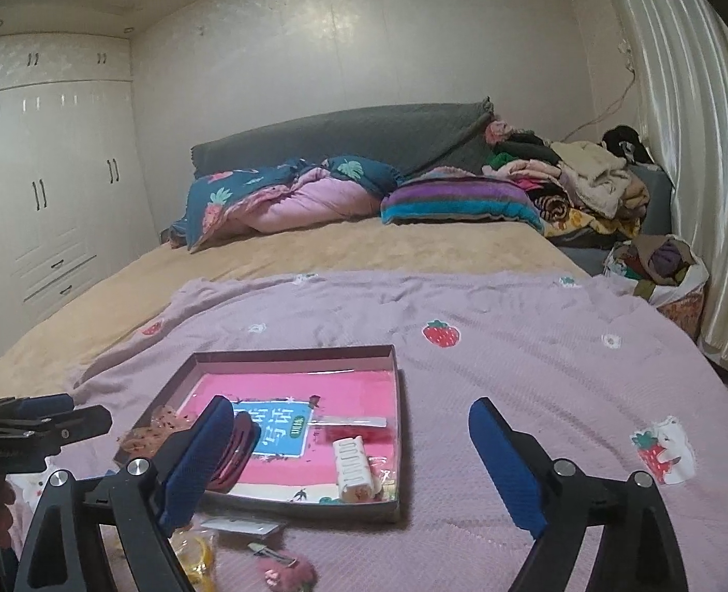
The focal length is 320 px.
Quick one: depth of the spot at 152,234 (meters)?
2.483 m
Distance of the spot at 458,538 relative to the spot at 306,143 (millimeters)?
2211 mm
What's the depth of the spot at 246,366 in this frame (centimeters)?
43.1 cm
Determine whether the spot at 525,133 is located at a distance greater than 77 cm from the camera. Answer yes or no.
yes
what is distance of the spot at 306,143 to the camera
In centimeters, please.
196.4 cm
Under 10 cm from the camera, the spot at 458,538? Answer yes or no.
no
